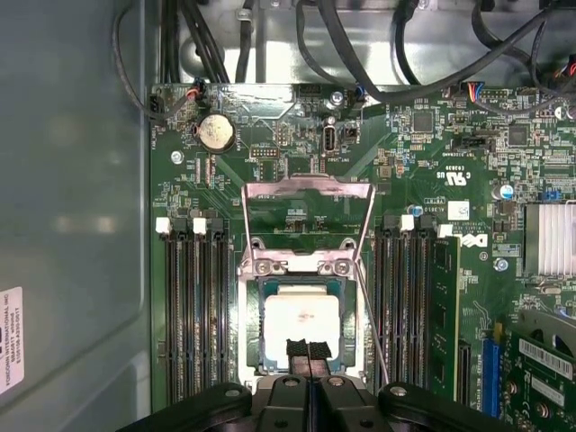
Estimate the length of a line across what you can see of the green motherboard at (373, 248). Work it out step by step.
True span ≈ 23.5 cm
Endpoints: (151, 245), (545, 252)
Span in the image = √((545 - 151)² + (252 - 245)²) = 394 px
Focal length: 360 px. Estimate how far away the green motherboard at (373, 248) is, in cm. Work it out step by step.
Depth = focal length × true span / span in the image = 360 × 23.5 / 394 = 21.5 cm
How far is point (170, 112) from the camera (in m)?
0.198
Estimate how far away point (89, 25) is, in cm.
15.2
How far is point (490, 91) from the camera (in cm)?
21.6
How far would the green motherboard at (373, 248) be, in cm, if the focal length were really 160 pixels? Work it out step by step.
Depth = focal length × true span / span in the image = 160 × 23.5 / 394 = 9.5 cm
